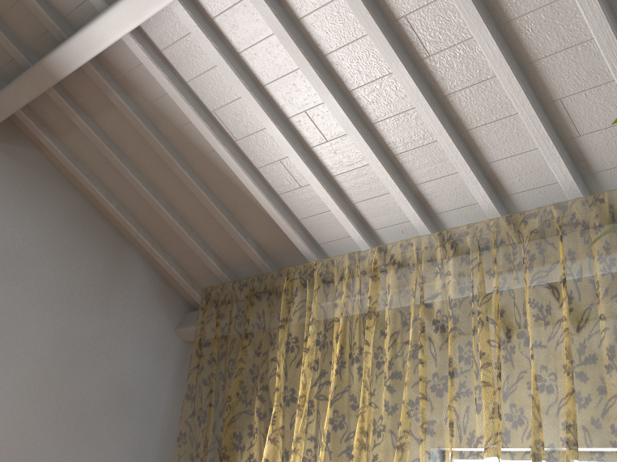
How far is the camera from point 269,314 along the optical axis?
14739mm

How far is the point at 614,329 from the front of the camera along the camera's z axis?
1039 cm

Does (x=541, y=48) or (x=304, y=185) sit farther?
(x=304, y=185)

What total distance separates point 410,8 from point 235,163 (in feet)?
4.81

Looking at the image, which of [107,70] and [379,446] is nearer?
[107,70]

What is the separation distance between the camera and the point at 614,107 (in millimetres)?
2912

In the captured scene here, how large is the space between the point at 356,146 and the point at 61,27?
174cm

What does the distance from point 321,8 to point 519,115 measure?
100cm

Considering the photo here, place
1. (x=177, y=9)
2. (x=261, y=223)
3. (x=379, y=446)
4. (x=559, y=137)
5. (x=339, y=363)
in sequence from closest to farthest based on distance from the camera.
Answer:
(x=559, y=137)
(x=177, y=9)
(x=261, y=223)
(x=379, y=446)
(x=339, y=363)

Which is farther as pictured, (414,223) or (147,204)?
(147,204)

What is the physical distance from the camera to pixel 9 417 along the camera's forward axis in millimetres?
4458

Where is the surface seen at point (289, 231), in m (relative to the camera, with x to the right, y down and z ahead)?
(-0.11, 0.00, 4.30)

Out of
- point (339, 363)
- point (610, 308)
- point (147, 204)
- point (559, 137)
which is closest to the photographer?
point (559, 137)

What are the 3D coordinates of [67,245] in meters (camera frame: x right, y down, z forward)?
(-1.62, 0.10, 4.95)

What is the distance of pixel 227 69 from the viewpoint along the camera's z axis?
362 centimetres

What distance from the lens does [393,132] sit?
351cm

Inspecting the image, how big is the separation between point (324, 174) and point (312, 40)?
82 centimetres

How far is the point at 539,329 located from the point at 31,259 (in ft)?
28.3

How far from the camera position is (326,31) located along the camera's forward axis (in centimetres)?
328

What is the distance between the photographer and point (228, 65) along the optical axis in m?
3.59

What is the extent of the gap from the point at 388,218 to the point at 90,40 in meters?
1.78

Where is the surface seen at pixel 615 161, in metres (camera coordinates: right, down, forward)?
(1.35, -0.31, 3.08)

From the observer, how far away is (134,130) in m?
4.38
